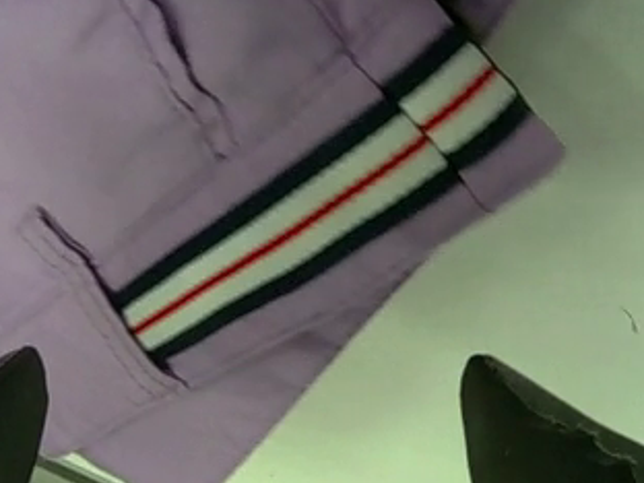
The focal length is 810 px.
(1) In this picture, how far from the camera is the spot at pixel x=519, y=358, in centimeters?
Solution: About 21.6 centimeters from the camera.
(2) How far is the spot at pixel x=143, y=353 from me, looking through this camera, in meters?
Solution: 0.183 meters, roughly.
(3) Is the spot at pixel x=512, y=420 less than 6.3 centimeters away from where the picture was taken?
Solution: No.
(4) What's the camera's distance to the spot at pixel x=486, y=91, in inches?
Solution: 5.2 inches.
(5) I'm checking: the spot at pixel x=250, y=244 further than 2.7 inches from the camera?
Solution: Yes.
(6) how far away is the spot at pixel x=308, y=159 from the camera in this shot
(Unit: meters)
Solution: The spot at pixel x=308, y=159 sits about 0.142 meters away.
